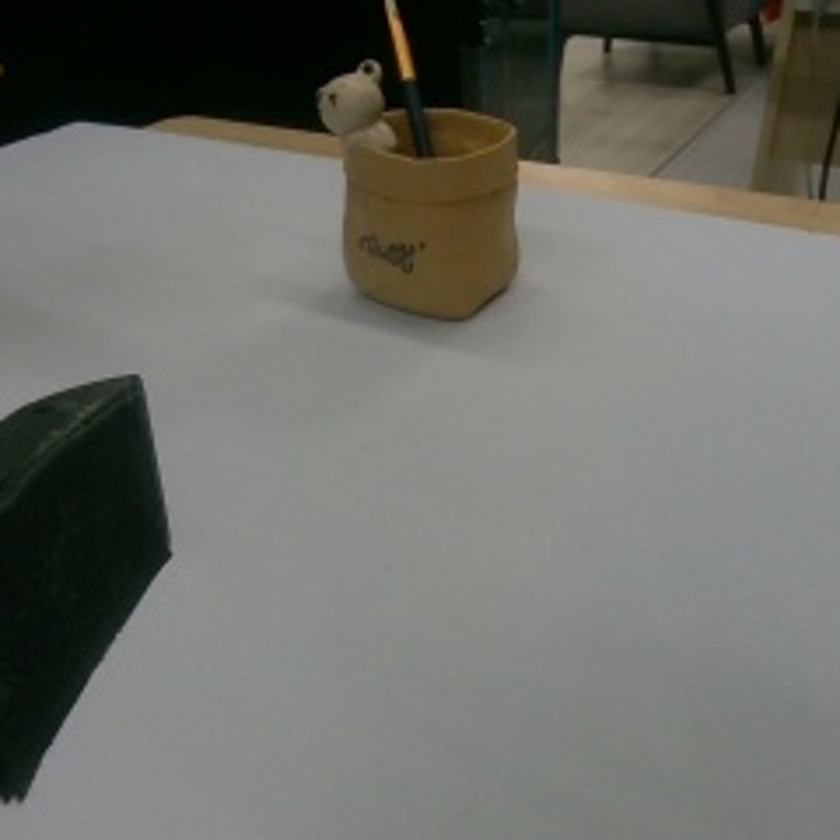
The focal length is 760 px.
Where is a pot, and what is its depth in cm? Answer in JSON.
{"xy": [432, 218], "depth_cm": 32.8}
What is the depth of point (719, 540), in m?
0.24
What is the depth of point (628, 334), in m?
0.34
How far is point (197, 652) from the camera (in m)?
0.22
